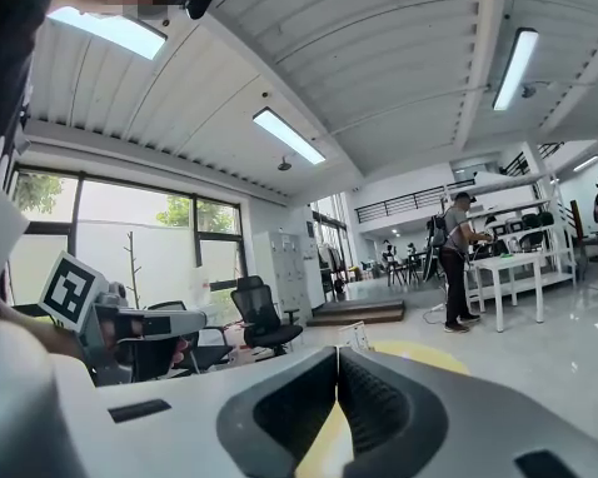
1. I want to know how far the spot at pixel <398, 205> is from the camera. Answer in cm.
458.2cm
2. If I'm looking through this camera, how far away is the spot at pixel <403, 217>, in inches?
177.3in
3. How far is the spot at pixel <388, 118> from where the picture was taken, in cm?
222.0cm
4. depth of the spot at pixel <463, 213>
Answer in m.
1.674m
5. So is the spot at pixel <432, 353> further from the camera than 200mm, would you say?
yes
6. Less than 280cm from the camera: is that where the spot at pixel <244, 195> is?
no
